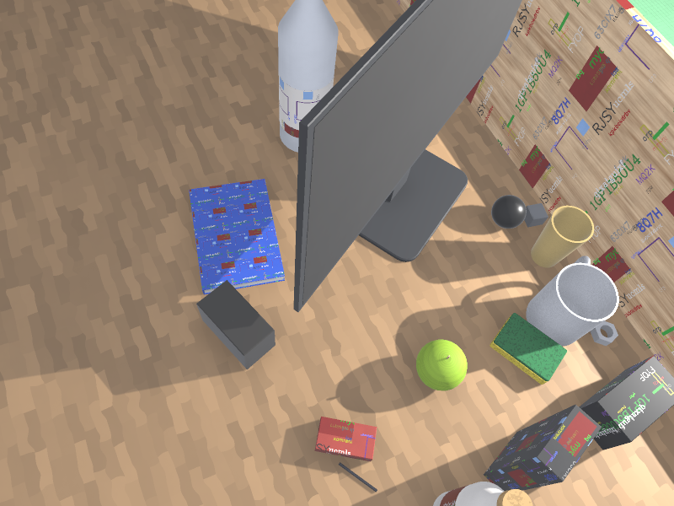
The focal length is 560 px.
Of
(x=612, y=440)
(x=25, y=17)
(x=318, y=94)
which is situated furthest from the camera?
(x=25, y=17)

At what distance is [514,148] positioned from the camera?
4.363ft

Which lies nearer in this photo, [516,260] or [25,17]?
[516,260]

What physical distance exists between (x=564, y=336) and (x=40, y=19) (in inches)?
44.15

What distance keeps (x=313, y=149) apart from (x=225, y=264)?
450 millimetres

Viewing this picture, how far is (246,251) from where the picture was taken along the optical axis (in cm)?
87.6

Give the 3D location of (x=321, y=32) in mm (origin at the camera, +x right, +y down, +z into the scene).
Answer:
(-22, -309, 779)

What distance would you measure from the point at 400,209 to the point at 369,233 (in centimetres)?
7.3

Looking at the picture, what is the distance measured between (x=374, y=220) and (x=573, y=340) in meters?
0.360

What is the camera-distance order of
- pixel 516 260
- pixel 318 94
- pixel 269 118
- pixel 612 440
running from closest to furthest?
pixel 612 440
pixel 318 94
pixel 516 260
pixel 269 118

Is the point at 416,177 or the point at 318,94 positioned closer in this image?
the point at 318,94

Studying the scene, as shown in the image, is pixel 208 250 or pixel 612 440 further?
pixel 208 250

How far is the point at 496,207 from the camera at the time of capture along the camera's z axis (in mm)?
924

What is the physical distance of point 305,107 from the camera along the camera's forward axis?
0.890m

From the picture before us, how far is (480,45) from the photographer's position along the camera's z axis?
0.815m

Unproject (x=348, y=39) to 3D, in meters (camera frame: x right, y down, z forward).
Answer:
(0.023, -0.437, 1.135)

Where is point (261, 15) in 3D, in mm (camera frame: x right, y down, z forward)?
(-156, -490, 1146)

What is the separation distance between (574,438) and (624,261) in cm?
63.7

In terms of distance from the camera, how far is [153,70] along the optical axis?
1.055 meters

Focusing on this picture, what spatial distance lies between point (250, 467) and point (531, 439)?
14.40 inches

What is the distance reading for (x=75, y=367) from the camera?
0.789 metres

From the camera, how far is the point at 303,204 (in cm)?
51.2

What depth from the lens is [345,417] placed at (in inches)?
31.02
